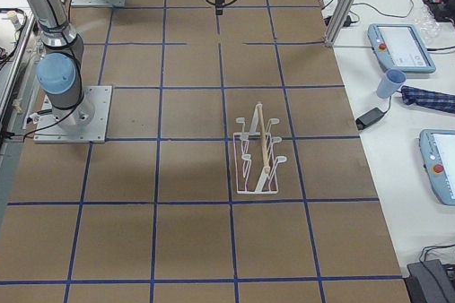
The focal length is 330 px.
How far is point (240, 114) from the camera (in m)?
1.236
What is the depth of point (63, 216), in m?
1.043
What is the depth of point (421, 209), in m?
1.123
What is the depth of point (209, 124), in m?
1.217
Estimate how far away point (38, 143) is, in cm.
116.8
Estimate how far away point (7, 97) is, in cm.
213.6
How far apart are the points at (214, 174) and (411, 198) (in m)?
0.688
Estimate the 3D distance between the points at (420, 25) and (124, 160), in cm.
153.1
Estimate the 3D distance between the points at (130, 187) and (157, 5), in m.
0.931
